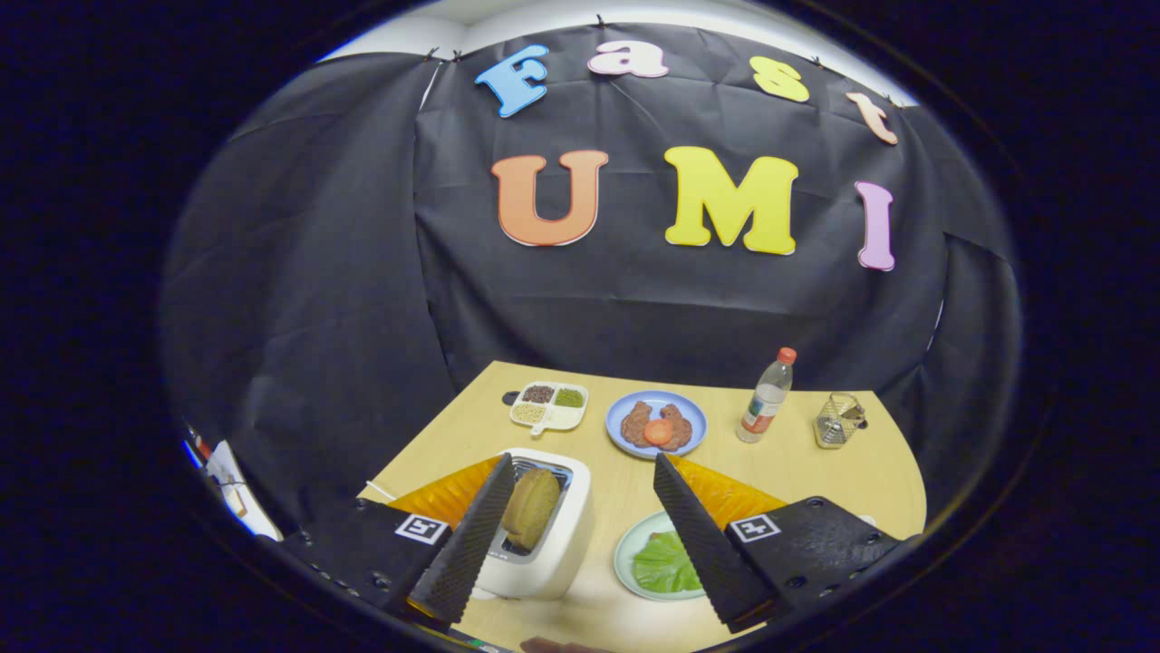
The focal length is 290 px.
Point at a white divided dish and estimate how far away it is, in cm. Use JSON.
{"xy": [549, 404], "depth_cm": 60.6}
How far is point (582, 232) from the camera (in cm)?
71.3
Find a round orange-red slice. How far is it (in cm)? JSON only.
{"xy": [658, 432], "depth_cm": 51.4}
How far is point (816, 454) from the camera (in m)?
0.41
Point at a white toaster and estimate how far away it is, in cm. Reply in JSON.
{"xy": [549, 539], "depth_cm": 19.9}
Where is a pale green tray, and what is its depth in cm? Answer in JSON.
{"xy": [625, 549], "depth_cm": 28.7}
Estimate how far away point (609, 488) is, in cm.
42.0
